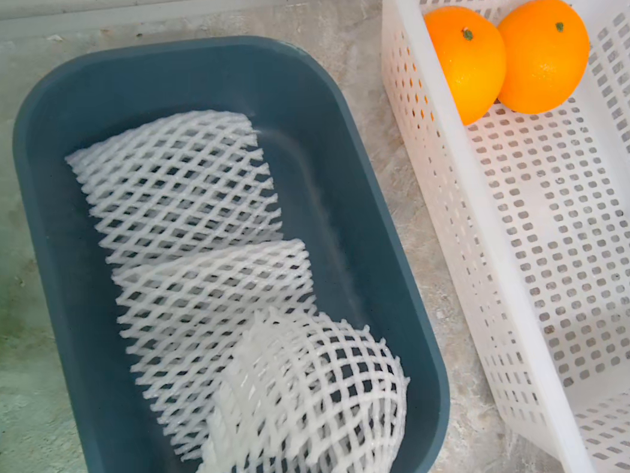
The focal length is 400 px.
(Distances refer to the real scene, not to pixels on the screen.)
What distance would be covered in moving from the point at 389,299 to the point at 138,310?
0.131m

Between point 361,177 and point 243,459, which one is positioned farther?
point 361,177

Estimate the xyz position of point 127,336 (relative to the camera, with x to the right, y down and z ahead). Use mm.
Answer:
(-92, 48, 213)

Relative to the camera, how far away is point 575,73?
29.6 cm

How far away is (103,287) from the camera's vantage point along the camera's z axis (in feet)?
0.724

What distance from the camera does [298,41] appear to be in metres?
0.330

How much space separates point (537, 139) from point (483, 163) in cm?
5.8

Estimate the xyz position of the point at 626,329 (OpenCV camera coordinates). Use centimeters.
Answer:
(24.3, 6.7, 27.7)

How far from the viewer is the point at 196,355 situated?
212 millimetres

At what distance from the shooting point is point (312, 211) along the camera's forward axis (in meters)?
0.280

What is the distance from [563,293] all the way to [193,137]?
266mm

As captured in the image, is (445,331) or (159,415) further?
(445,331)

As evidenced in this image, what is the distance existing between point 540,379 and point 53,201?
0.235 m

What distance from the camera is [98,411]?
17.7 cm

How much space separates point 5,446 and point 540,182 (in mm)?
375

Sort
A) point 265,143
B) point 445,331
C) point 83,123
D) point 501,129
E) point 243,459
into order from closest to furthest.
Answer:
point 243,459 → point 83,123 → point 445,331 → point 265,143 → point 501,129

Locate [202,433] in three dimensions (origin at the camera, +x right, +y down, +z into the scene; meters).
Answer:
(-0.058, 0.097, 0.210)

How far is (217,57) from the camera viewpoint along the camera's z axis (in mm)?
241

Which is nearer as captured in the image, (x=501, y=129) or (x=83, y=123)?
(x=83, y=123)

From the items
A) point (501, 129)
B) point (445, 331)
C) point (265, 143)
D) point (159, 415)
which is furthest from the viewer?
point (501, 129)

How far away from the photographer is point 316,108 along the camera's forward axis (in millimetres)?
253

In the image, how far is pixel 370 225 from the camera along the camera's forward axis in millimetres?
230

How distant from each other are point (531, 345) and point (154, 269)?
0.183 m
